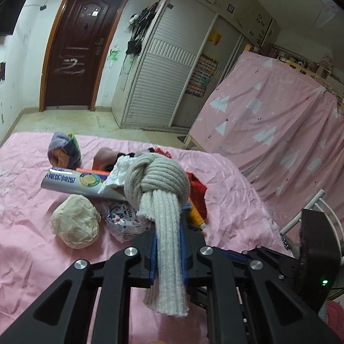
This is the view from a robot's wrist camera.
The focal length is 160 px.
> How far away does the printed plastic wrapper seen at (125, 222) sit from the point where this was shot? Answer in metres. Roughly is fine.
0.16
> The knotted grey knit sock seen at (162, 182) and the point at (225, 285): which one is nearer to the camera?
point at (225, 285)
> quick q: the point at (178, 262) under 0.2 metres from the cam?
Yes.
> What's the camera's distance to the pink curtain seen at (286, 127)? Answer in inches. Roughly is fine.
44
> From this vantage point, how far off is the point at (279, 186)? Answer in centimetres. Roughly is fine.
122
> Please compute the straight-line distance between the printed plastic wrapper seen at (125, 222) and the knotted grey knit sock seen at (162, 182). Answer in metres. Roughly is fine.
0.08
